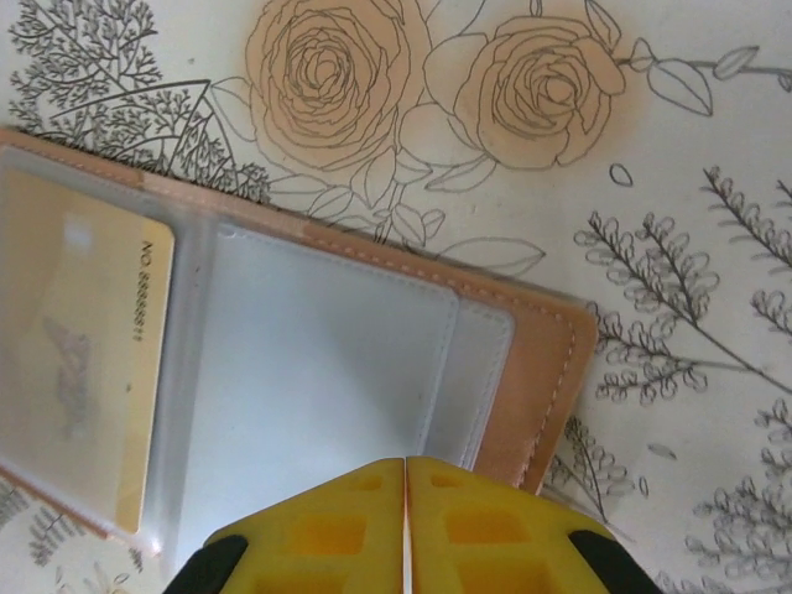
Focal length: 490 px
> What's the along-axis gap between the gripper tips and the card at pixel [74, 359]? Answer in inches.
Roughly 1.4 inches
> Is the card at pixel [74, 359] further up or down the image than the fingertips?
Up
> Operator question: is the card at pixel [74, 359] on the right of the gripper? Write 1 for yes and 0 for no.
0
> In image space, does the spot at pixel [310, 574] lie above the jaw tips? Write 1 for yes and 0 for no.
0
